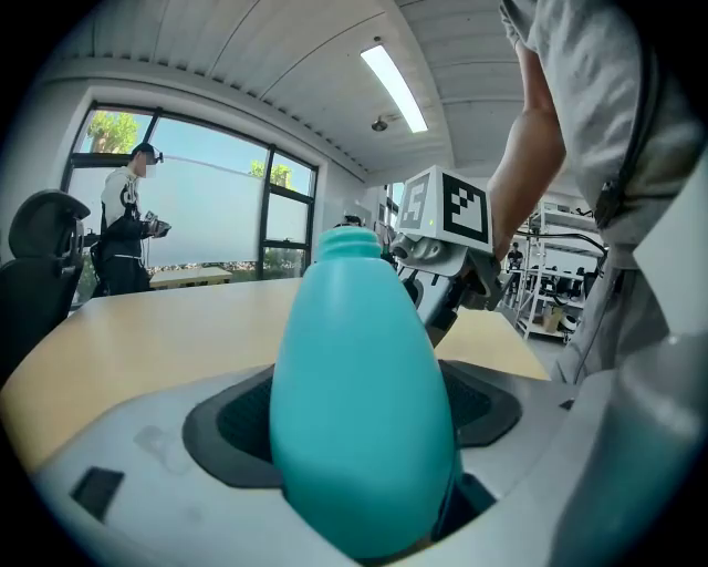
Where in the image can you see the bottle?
(360, 420)

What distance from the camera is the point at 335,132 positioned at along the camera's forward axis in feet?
6.90

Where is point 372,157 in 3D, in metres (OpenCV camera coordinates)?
(0.283, -2.388, 2.787)

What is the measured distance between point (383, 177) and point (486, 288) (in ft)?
12.64

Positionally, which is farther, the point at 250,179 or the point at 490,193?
the point at 250,179

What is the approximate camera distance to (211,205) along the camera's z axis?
1616mm

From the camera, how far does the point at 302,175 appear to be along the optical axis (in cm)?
262.3

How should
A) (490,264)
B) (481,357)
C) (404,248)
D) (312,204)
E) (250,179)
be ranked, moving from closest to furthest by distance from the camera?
(490,264) < (404,248) < (481,357) < (250,179) < (312,204)

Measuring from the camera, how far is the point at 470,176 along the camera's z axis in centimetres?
232.5

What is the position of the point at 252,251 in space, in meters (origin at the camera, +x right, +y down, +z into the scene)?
(-1.540, -0.435, 2.205)

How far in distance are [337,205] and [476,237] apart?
2701 millimetres

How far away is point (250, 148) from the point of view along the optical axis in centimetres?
178.8

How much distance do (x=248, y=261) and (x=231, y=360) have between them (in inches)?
97.56

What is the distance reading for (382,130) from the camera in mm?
1582

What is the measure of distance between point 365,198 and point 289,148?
2020 millimetres

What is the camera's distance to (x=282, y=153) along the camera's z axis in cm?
216.5

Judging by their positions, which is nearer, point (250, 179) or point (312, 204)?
point (250, 179)

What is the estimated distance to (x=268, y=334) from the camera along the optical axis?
27.8 cm
